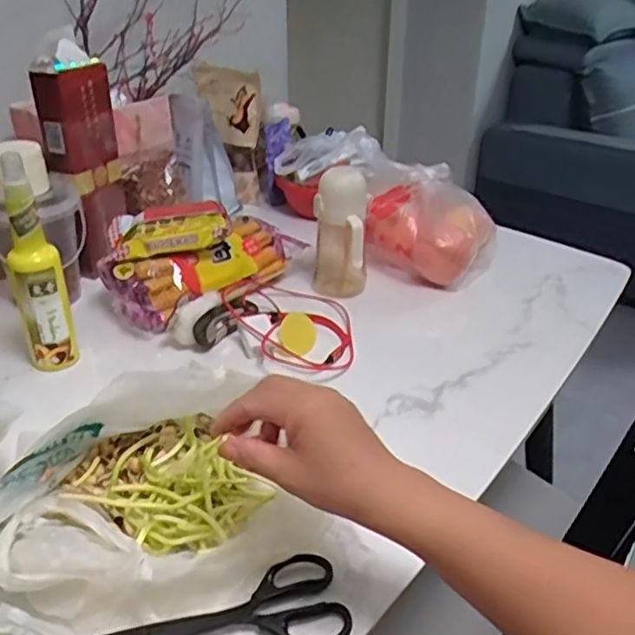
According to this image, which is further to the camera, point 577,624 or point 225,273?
point 225,273

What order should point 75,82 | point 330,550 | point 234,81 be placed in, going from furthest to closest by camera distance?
point 234,81 > point 75,82 > point 330,550

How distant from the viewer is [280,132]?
1155 millimetres

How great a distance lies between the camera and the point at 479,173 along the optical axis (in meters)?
2.482

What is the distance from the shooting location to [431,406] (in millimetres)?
683

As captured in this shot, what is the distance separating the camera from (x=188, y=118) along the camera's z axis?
1.033 meters

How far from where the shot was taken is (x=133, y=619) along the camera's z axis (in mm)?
444

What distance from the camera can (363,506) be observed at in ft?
1.282

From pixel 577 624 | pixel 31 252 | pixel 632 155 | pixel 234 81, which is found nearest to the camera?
pixel 577 624

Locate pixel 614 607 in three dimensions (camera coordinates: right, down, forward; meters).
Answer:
(0.169, 0.165, 0.360)

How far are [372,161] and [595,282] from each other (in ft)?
1.228

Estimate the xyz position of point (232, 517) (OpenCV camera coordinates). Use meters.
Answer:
(-0.069, 0.162, 0.514)

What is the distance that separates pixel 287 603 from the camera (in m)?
0.461

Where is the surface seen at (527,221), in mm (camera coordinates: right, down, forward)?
(727, -331, 2188)

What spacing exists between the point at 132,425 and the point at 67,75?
48.9 centimetres

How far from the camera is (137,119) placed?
0.973 m

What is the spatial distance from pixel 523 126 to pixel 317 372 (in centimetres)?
190.9

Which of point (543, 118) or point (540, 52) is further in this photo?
point (543, 118)

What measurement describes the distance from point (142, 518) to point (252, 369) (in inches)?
11.08

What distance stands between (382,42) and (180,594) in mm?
2336

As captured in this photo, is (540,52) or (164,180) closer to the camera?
(164,180)

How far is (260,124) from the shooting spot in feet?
3.665

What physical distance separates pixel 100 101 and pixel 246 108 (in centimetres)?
30.7
